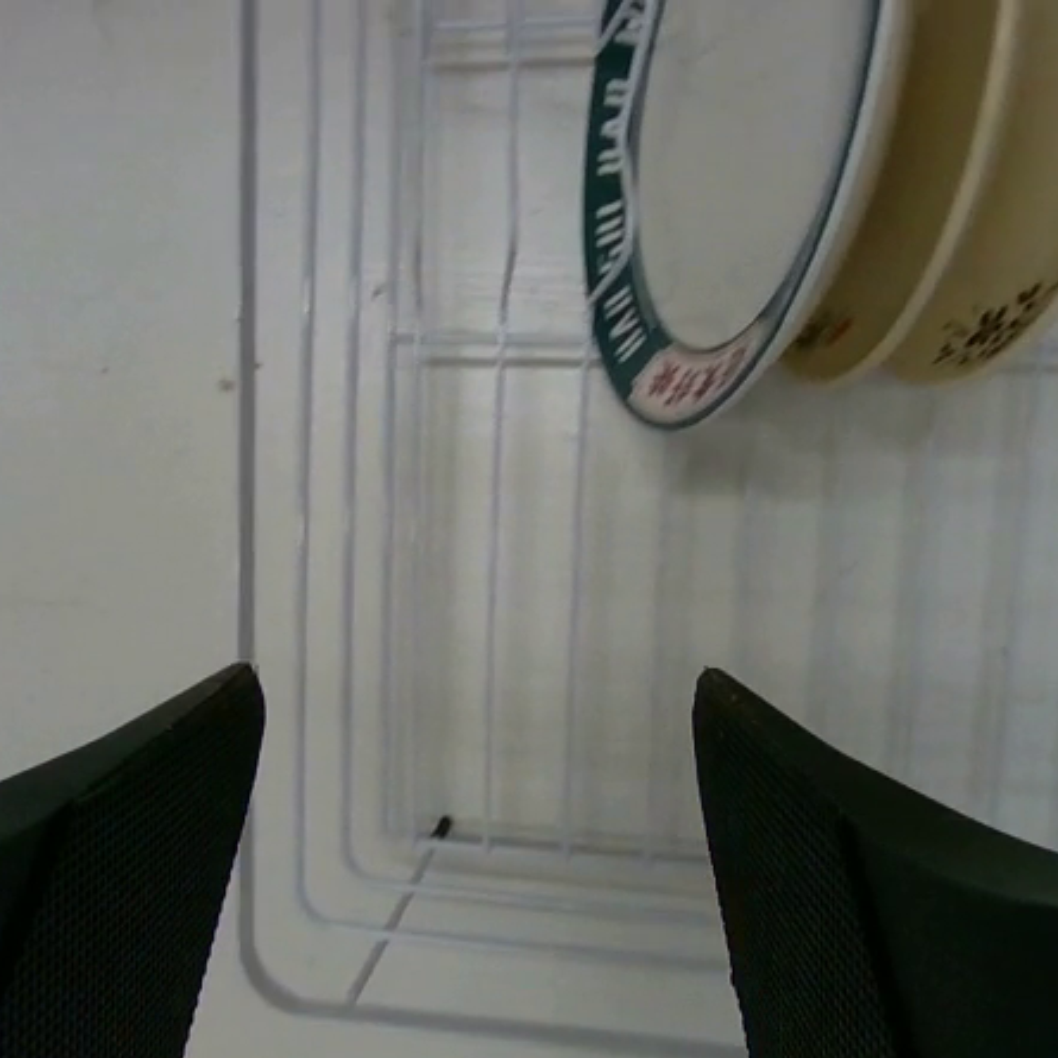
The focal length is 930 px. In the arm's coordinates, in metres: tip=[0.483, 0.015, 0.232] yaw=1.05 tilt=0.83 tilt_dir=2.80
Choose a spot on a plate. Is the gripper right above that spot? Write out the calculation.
Plate: at (697, 310)
Where the gripper would land: (610, 588)
Error right in the image ≈ 0.033 m
Error up in the image ≈ 0.088 m
Image right, in the arm's axes = (cos(yaw), sin(yaw)) = (cos(1.05), sin(1.05)) = (0.498, 0.867)
Image up, in the arm's axes = (-sin(yaw), cos(yaw)) = (-0.867, 0.498)
Move = error right · image right + error up · image up = 0.033 · (0.498, 0.867) + 0.088 · (-0.867, 0.498) = (-0.060, 0.072) m
New position = tip + move = (0.483, 0.015) + (-0.060, 0.072) = (0.423, 0.087) m
Length of the move = √((-0.060)² + 0.072²) = 0.094 m
Lined up (within 0.02 m)? 0.094 ≥ 0.02, so no
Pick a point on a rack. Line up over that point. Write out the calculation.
Rack: at (999, 581)
Where the gripper would land: (610, 588)
Error right in the image ≈ 0.144 m
Error up in the image ≈ 0.005 m
Image right, in the arm's axes = (cos(yaw), sin(yaw)) = (cos(1.05), sin(1.05)) = (0.498, 0.867)
Image up, in the arm's axes = (-sin(yaw), cos(yaw)) = (-0.867, 0.498)
Move = error right · image right + error up · image up = 0.144 · (0.498, 0.867) + 0.005 · (-0.867, 0.498) = (0.067, 0.127) m
New position = tip + move = (0.483, 0.015) + (0.067, 0.127) = (0.550, 0.142) m
Length of the move = √(0.067² + 0.127²) = 0.144 m
Already lined up (within 0.02 m)? 0.144 ≥ 0.02, so no
